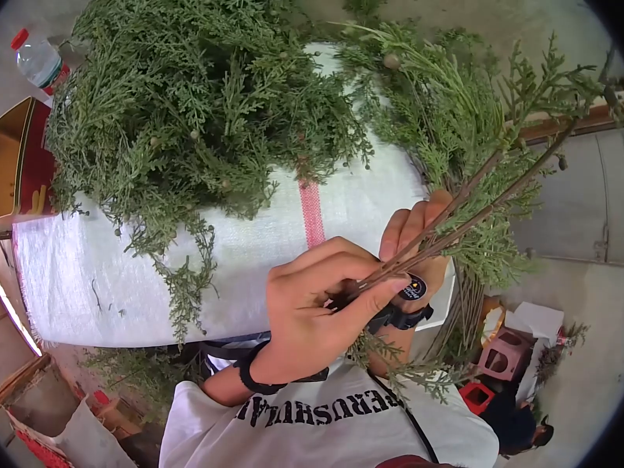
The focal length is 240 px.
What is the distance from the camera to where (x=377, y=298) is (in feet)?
0.518

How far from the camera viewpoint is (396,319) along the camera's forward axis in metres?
0.288

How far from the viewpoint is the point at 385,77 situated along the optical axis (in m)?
0.353

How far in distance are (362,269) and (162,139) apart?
180 mm

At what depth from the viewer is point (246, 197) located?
30.3 cm

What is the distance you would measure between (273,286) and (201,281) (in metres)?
0.183

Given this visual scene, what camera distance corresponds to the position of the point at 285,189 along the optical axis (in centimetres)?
34.3

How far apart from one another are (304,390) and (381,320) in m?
0.160

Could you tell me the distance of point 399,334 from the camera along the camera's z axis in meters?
0.301

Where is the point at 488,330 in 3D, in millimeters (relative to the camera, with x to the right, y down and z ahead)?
(1421, 765, 1418)

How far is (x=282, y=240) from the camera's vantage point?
0.344 metres

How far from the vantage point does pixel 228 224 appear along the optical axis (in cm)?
32.2

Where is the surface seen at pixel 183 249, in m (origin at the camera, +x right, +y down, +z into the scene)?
(-0.180, 0.022, 0.303)

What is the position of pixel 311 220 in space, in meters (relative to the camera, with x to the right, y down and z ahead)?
(0.000, -0.020, 0.354)

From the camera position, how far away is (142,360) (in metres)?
0.514
